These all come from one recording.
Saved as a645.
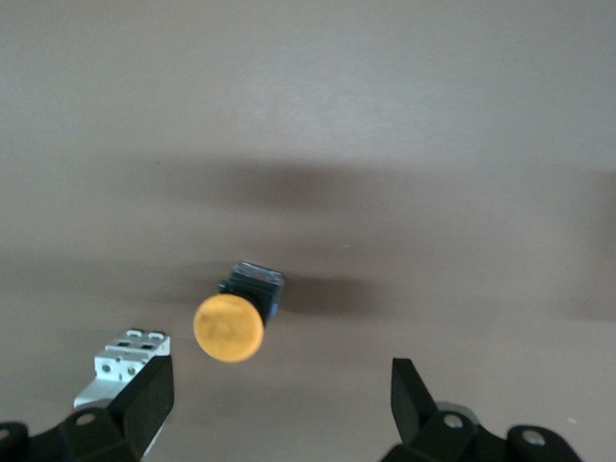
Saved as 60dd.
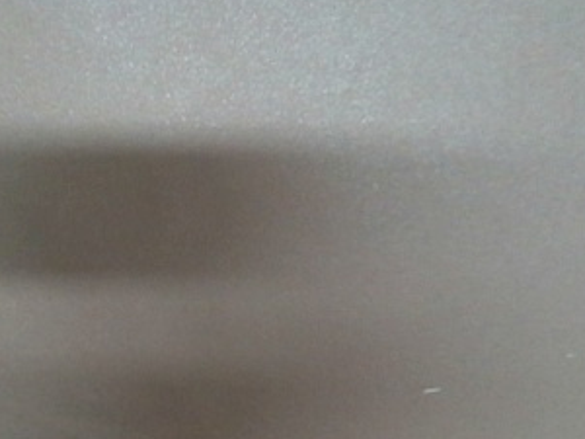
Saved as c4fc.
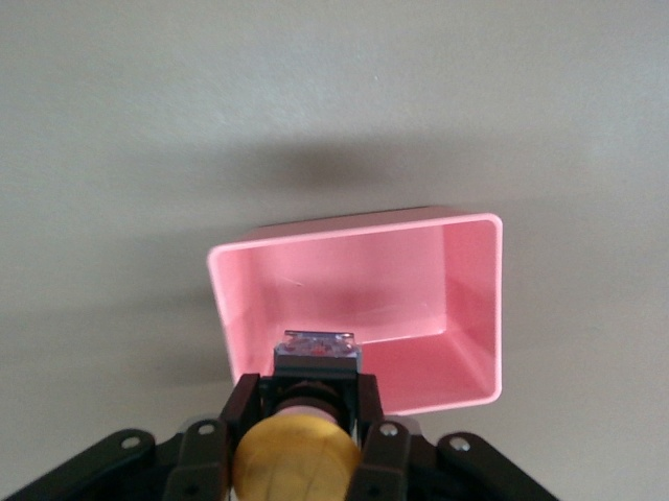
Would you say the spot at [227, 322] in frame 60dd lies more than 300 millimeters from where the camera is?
No
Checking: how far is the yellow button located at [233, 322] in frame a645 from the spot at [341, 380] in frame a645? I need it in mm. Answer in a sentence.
I'd say 135 millimeters.
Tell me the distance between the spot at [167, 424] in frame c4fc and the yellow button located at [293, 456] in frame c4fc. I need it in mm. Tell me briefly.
Close to 224 millimeters.
